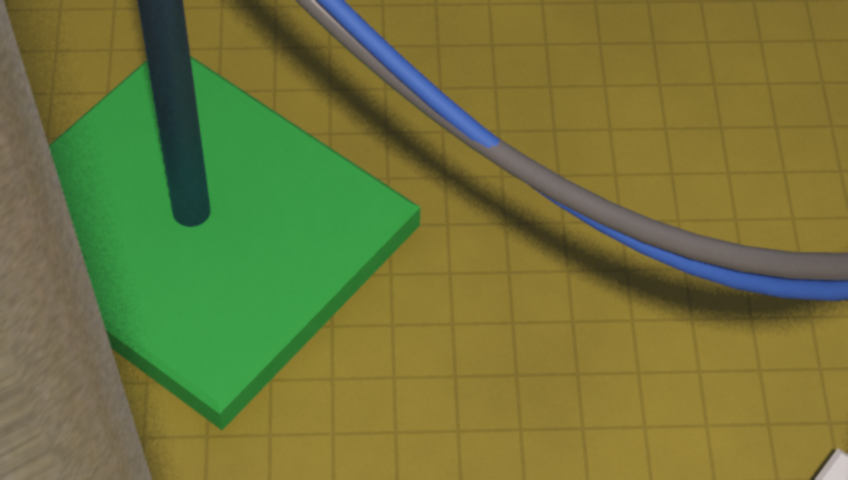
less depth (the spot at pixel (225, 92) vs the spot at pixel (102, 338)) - the spot at pixel (102, 338)
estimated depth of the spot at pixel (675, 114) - 64 cm
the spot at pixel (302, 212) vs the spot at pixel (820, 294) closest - the spot at pixel (820, 294)
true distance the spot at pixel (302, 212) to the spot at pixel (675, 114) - 14 cm
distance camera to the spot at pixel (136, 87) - 62 cm
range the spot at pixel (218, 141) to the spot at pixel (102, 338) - 39 cm
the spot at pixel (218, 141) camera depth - 61 cm
